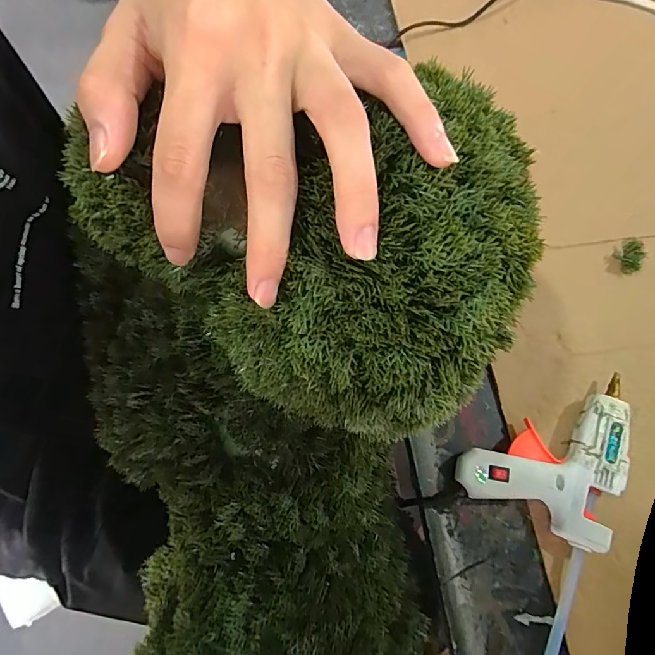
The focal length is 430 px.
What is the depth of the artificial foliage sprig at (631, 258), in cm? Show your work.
Edge pixels: (628, 239), (628, 274)
True size ≈ 3.3 cm
Size in the image = 274 - 239 = 35 px
Distance = focal length · true size / size in the image = 430 · 3.3 / 35 = 40.5 cm
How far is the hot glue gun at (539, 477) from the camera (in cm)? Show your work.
Edge pixels: (610, 381), (610, 545)
True size ≈ 13.0 cm
Size in the image = 545 - 381 = 164 px
Distance = focal length · true size / size in the image = 430 · 13.0 / 164 = 34.1 cm
